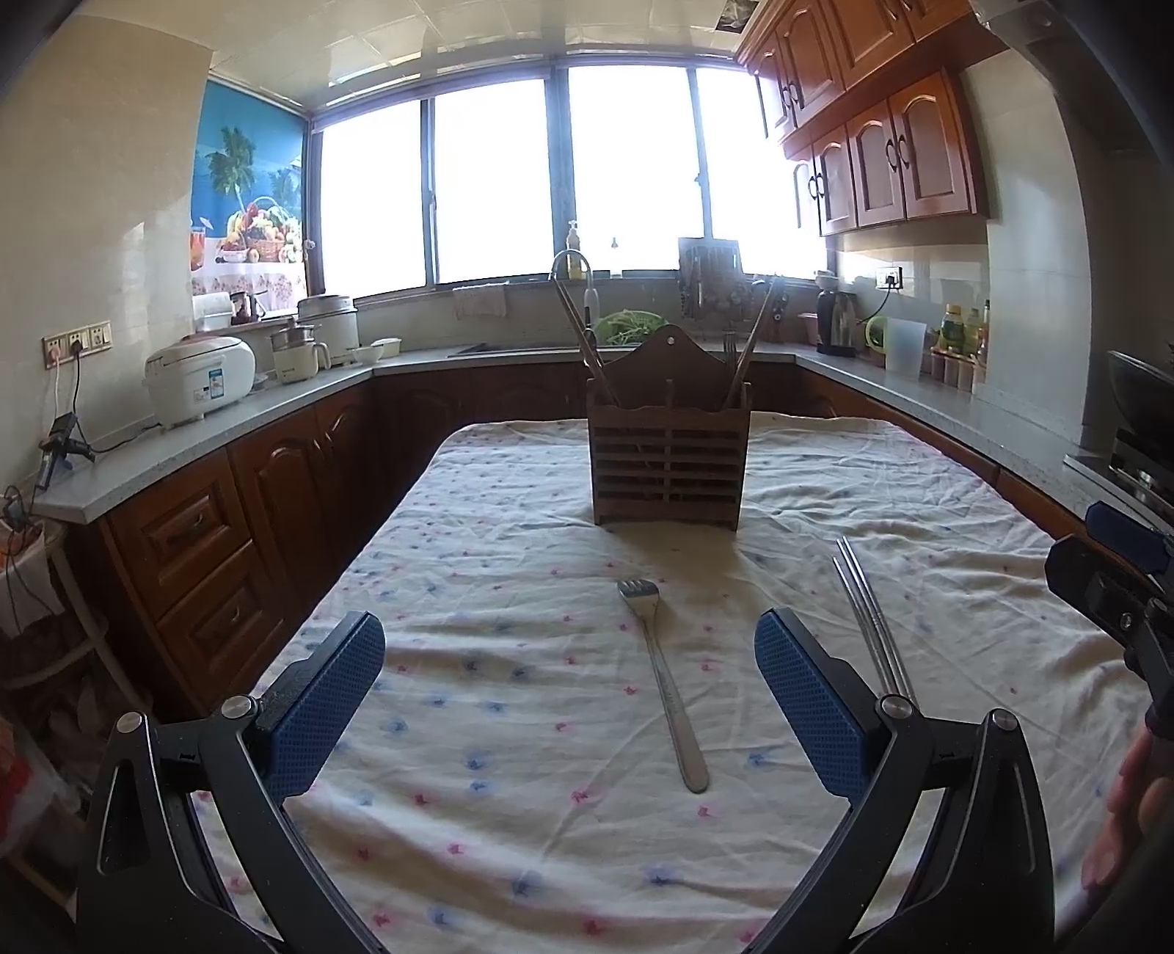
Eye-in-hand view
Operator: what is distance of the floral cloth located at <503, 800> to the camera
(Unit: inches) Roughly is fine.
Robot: Roughly 7 in from the viewpoint.
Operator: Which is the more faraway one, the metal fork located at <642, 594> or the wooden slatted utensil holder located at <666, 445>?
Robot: The wooden slatted utensil holder is further.
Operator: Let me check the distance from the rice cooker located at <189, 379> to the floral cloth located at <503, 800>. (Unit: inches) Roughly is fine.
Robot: 48 in or so.
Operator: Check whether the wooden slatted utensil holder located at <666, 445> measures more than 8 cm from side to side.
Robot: yes
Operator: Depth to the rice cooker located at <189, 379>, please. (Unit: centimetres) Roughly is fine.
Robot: It's roughly 85 cm from the lens.
